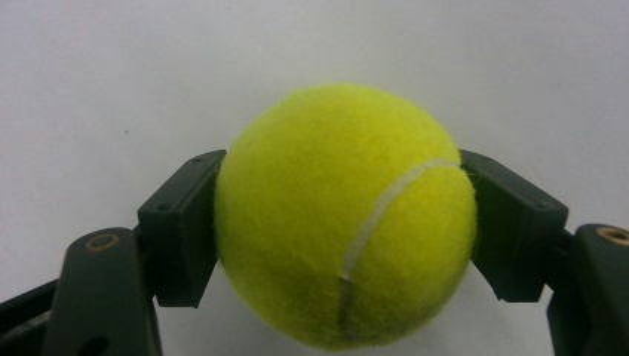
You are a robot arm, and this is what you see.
Operator: Depth to the tennis ball @ [344, 215], please.
Robot: Its depth is about 0.061 m.
Operator: quick q: pixel [100, 224] farther from cam than pixel [420, 198]? Return a boolean.
Robot: True
Operator: Compute the depth of pixel [552, 223] in camera coordinates.
Robot: 0.068 m or so.
Operator: Who's farther from the camera here, pixel [306, 153] or pixel [260, 20]?
Robot: Probably pixel [260, 20].
Operator: Is pixel [221, 297] out past 0.062 m from the camera? Return a boolean.
Robot: True
Operator: Give me the range from the camera to pixel [303, 143].
Robot: 0.065 m or so.
Operator: How far is the tennis ball @ [344, 215] to pixel [260, 20]?
Robot: My estimate is 0.090 m.
Operator: Find the real distance, not the image one, between pixel [420, 198] and pixel [100, 224].
Robot: That's roughly 0.120 m.
